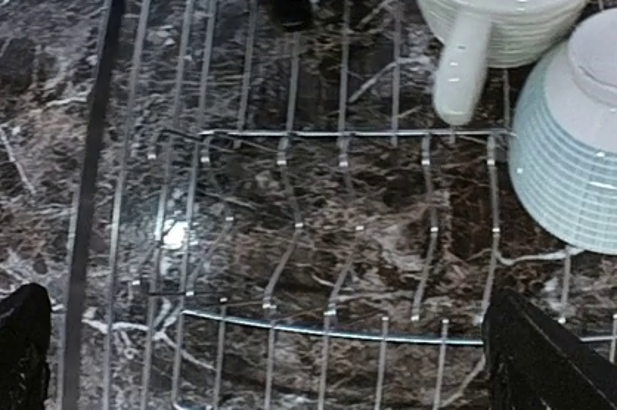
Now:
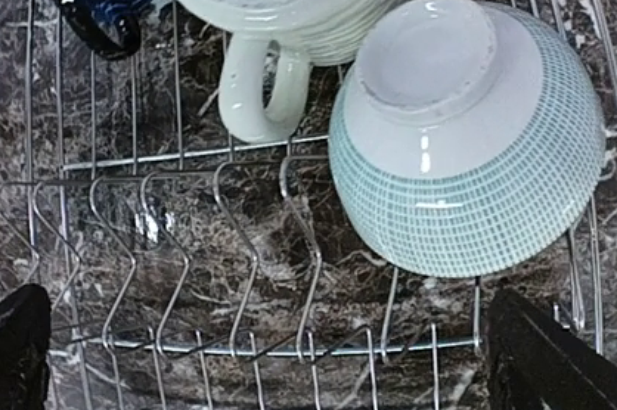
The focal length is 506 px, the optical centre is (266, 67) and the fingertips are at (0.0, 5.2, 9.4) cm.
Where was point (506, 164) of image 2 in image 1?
out of view
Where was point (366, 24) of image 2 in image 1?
[560, 28]
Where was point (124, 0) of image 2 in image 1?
out of view
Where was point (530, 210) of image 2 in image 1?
out of view
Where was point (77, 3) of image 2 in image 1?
out of view
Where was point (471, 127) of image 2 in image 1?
out of view
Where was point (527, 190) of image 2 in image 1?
out of view
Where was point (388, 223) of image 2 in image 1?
[584, 194]
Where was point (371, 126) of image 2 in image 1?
[577, 105]
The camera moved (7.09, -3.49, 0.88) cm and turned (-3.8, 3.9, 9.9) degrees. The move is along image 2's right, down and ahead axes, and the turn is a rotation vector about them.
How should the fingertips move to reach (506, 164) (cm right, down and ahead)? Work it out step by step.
Match in image 1: out of view, so can't triangulate
Depth by eye ≈ 13.7 cm
Right of the camera ≈ 7.1 cm
Down from the camera ≈ 2.9 cm
From the fingertips = (right, down, depth) − fingertips = (7.1, 2.9, 13.7) − (0.0, 5.2, 9.4) = (7.1, -2.3, 4.3) cm
Is that point where the fingertips would close? no
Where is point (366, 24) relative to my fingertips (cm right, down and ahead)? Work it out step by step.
Match in image 1: (560, 28)
Lens distortion: too large to triangulate
Depth by eye ≈ 18.7 cm
Right of the camera = (x − centre x) × depth ÷ focal length = (366 − 266) × 18.7 ÷ 506 = 3.7 cm
Down from the camera = (y − centre y) × depth ÷ focal length = (24 − 67) × 18.7 ÷ 506 = -1.6 cm
From the fingertips = (right, down, depth) − fingertips = (3.7, -1.6, 18.7) − (0.0, 5.2, 9.4) = (3.7, -6.8, 9.3) cm
Is that point where the fingertips would close? no
